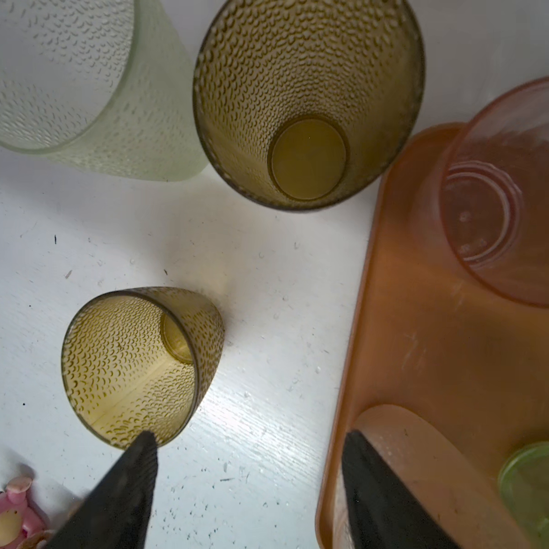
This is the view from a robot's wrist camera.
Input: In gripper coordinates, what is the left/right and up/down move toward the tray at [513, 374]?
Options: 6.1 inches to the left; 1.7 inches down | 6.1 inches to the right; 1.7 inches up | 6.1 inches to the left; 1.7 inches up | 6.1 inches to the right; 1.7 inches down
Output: 6.1 inches to the right; 1.7 inches down
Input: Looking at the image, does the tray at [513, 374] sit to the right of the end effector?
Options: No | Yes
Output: Yes
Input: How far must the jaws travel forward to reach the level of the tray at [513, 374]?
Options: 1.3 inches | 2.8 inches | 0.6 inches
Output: 2.8 inches
